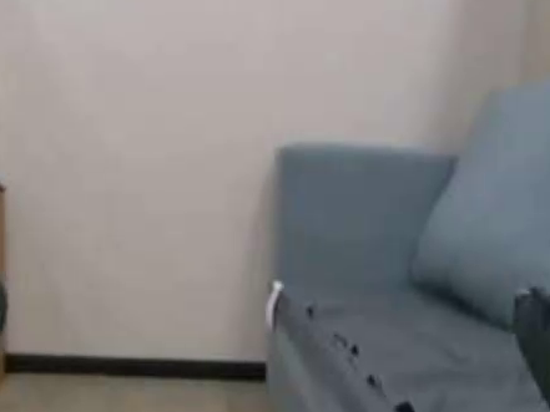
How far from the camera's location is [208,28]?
6.130 ft

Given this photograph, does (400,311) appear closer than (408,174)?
Yes

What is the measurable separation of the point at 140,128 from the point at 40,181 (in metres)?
0.326

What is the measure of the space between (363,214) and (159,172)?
24.36 inches

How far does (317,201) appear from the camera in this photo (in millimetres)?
1796

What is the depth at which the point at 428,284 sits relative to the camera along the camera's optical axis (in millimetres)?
1659

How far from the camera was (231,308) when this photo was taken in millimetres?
1916

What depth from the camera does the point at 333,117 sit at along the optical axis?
194.1 cm

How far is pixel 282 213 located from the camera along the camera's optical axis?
179.1cm

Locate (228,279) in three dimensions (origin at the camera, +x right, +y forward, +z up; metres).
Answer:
(-0.149, 1.911, -0.175)

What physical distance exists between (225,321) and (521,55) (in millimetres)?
1116

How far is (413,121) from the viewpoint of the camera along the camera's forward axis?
78.07 inches

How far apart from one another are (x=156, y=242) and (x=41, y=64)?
0.524 metres

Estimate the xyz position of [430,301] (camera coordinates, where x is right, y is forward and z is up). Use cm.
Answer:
(37.8, 153.9, -18.1)

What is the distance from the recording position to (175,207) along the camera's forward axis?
1.873 m

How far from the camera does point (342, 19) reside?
6.341 ft

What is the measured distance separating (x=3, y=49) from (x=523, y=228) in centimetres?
144.2

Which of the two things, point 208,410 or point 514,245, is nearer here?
point 514,245

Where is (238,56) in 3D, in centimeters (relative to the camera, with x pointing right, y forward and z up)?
(-11.6, 188.7, 33.4)

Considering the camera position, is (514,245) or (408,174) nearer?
(514,245)

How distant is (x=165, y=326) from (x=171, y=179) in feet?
1.137
